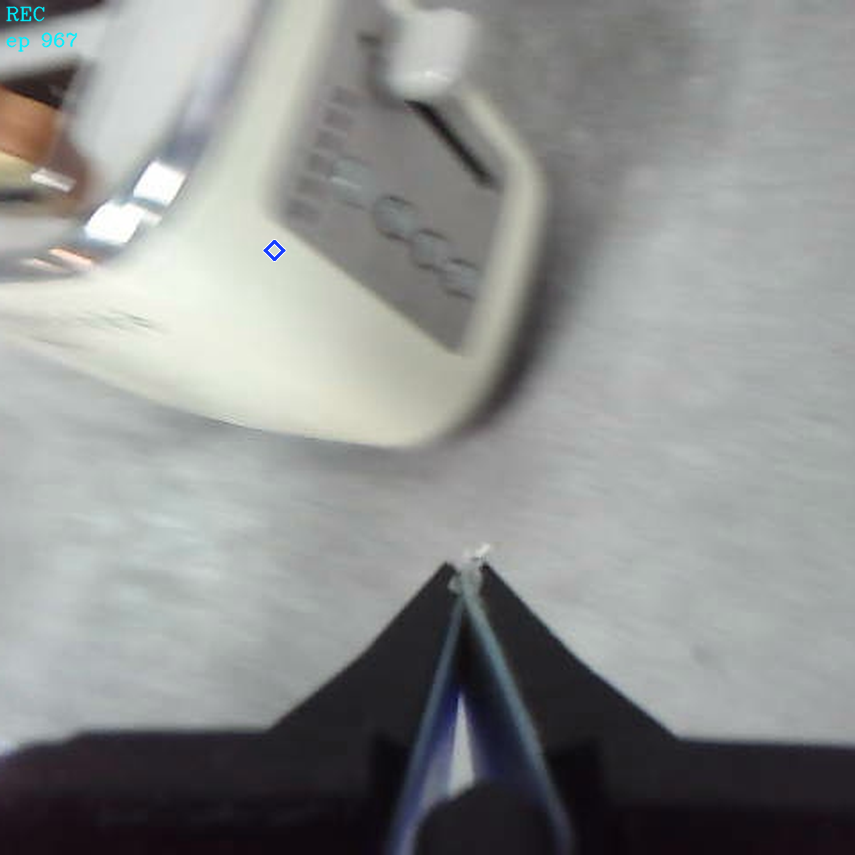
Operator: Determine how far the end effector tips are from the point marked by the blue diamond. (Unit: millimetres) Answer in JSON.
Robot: {"result_mm": 137}
